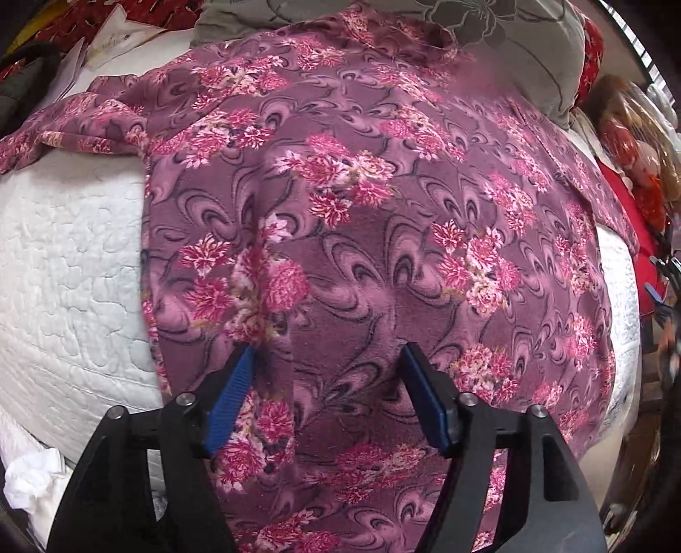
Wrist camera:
[request] What is the true 3D distance from the spot at pixel (194, 316) to the spot at pixel (144, 273)? (Unit: centimeters) Digits only.
[reply] 4.1
[request] What's the distance to the spot at pixel (306, 252) from the camera position? (Unit: centimeters) Digits only.
[reply] 13.0
[request] Tell me the distance from the viewpoint to the spot at pixel (194, 316). (Unit: centimeters) Digits only.
[reply] 11.3
